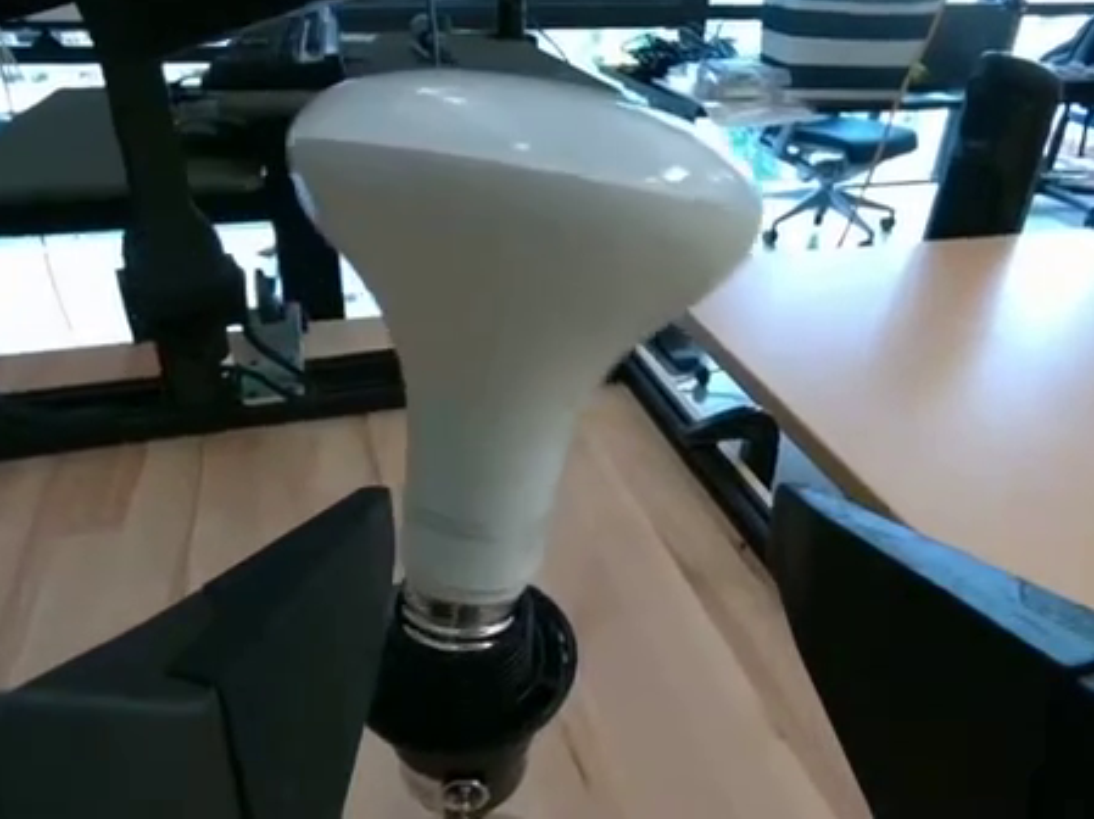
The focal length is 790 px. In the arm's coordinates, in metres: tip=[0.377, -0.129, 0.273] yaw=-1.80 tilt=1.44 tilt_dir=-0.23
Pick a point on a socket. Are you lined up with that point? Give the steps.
Socket: at (478, 676)
Where the gripper would land if lowered straight down: below the picture
Error right in the picture ≈ -0.015 m
Error up in the picture ≈ 0.035 m
Picture right, in the arm's axes = (cos(yaw), sin(yaw)) = (cos(-1.80), sin(-1.80)) = (-0.227, -0.974)
Picture up, in the arm's axes = (-sin(yaw), cos(yaw)) = (0.974, -0.227)
Move = error right * picture right + error up * picture up = -0.015 * (-0.227, -0.974) + 0.035 * (0.974, -0.227) = (0.037, 0.007) m
New position = tip + move = (0.377, -0.129) + (0.037, 0.007) = (0.414, -0.122) m
Length of the move = sqrt(0.037^2 + 0.007^2) = 0.038 m
Lined up (within 0.02 m)? 0.038 >= 0.02, so no
